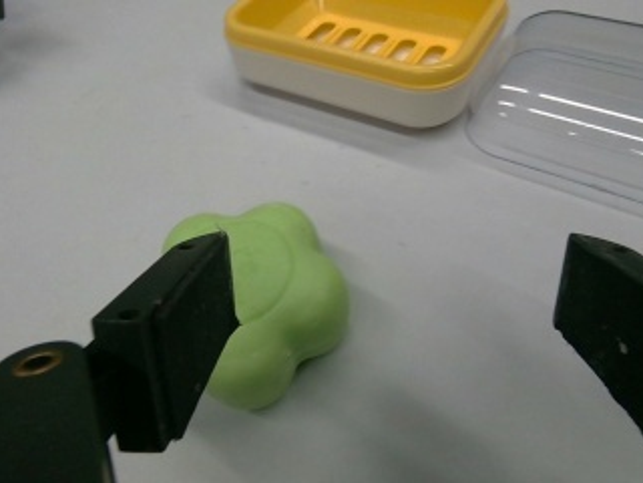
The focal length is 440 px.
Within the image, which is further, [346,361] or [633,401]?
[346,361]

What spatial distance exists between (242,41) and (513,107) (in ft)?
0.448

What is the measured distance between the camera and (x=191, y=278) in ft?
0.252

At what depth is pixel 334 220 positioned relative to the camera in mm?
182

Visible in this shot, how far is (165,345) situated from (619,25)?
298 mm

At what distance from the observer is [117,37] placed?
30.2cm

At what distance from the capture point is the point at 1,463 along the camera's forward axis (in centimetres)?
4.8

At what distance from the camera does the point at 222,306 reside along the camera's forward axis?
0.293ft

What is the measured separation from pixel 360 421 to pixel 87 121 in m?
0.217

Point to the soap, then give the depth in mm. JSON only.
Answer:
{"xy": [266, 296], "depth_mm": 123}

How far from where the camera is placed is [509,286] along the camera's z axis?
0.501ft

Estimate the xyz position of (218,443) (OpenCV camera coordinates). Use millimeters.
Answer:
(-32, 62, 137)

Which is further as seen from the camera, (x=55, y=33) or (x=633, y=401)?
(x=55, y=33)

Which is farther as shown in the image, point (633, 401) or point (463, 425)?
point (463, 425)

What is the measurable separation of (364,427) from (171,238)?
0.082 m

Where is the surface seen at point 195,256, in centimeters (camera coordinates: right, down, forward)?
(-2.3, 0.3, 8.3)

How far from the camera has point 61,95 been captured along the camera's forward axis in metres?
0.266

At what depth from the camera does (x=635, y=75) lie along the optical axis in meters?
0.210
